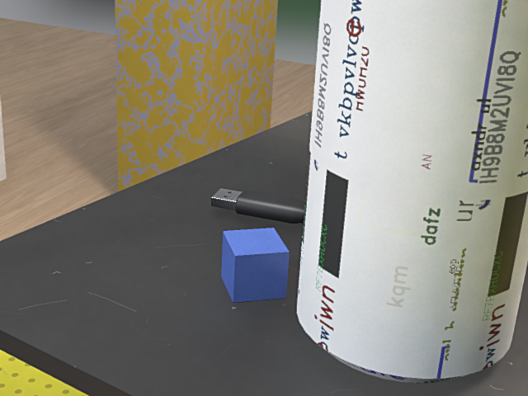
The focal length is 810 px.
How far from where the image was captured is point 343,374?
25.7 cm

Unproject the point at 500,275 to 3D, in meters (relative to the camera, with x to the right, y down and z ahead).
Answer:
(0.070, 0.023, 0.240)

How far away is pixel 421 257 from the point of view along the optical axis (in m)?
0.23

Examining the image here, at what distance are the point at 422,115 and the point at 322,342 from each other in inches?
3.30

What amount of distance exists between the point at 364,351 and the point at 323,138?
6.6 centimetres

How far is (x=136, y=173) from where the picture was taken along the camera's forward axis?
2.82 metres

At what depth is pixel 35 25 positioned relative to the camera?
18.429ft

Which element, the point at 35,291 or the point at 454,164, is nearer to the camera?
the point at 454,164

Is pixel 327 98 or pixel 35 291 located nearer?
pixel 327 98

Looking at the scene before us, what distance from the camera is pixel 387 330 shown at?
243 millimetres

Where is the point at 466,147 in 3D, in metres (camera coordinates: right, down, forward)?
(0.054, -0.014, 0.218)

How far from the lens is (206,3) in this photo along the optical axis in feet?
8.28

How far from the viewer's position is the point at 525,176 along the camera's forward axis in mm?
230

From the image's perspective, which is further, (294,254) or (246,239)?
(294,254)

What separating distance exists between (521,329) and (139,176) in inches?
101.87

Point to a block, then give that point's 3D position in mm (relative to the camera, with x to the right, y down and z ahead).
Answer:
(254, 265), at (-3, 24, 290)

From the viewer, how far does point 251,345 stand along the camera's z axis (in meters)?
0.27

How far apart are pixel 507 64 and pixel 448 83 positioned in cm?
1.6
